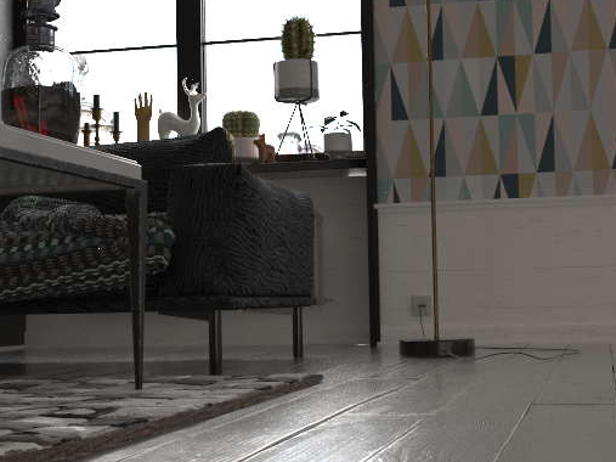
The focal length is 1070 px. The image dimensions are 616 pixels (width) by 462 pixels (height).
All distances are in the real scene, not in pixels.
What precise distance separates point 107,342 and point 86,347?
0.10 meters

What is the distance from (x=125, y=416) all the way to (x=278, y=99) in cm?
308

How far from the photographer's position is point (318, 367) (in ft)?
10.3

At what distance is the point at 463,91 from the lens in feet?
14.7

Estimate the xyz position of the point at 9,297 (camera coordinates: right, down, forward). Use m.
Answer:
(-0.80, 0.18, 2.97)

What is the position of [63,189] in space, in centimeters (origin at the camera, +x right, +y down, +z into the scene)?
(-54, -9, 243)

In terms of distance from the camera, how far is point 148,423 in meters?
1.64

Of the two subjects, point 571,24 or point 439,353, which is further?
point 571,24

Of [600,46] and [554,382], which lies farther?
[600,46]

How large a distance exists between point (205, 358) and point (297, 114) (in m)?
33.6

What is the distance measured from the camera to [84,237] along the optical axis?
118 inches

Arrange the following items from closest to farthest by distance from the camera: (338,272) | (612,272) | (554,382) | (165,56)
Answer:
(554,382) → (612,272) → (338,272) → (165,56)

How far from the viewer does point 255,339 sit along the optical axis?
4926 millimetres

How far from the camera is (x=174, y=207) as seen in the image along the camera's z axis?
3.03m

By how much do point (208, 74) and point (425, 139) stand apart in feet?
112

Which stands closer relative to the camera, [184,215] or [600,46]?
[184,215]

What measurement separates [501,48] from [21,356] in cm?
231

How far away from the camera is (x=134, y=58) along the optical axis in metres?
38.9

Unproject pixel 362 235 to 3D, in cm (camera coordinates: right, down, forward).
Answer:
(25, 2, 483)

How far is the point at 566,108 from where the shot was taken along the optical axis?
4.34m

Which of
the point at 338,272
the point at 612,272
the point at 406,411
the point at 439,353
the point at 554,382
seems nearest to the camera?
the point at 406,411

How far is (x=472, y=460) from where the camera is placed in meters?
1.29

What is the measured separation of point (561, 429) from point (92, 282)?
170 cm
